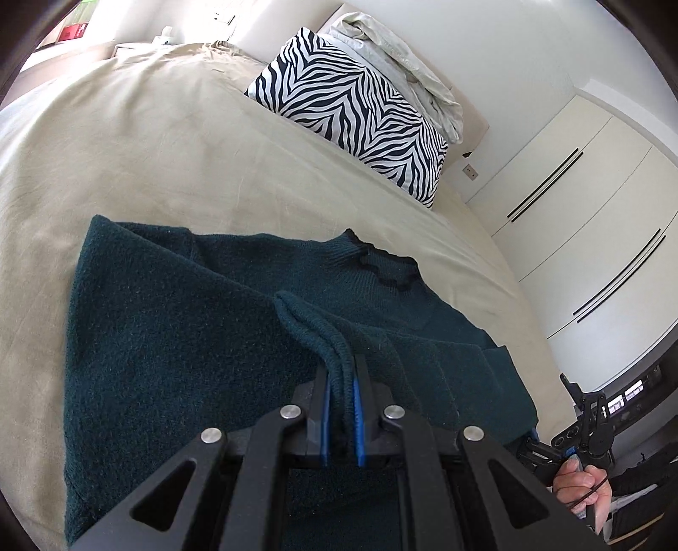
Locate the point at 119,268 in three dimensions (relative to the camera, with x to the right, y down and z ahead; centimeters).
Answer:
(-11.1, -1.2, 9.7)

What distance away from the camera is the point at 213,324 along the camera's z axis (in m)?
0.121

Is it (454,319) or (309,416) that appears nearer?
(309,416)

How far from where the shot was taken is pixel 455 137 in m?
0.728

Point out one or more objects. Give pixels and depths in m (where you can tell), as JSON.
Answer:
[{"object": "dark green knitted sweater", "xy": [178, 339], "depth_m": 0.106}, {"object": "crumpled white pillow", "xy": [403, 59]}, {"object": "zebra-print pillow", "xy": [352, 110], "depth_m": 0.504}, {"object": "beige bed sheet", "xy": [148, 161], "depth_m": 0.159}]

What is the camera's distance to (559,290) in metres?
1.251

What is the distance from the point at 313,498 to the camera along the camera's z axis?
0.094 meters

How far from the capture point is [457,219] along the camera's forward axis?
827mm

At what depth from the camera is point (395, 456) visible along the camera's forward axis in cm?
6.4

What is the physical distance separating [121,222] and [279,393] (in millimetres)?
138

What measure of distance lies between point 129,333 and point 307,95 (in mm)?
595

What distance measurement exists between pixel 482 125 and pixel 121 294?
7.069 feet

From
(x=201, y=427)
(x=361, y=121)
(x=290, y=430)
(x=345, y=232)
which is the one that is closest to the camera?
(x=290, y=430)

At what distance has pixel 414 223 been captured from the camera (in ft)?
1.554

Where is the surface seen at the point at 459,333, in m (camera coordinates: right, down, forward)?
(0.152, 0.051, 0.302)

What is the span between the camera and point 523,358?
442 mm

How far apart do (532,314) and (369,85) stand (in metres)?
0.936

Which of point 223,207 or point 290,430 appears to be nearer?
point 290,430
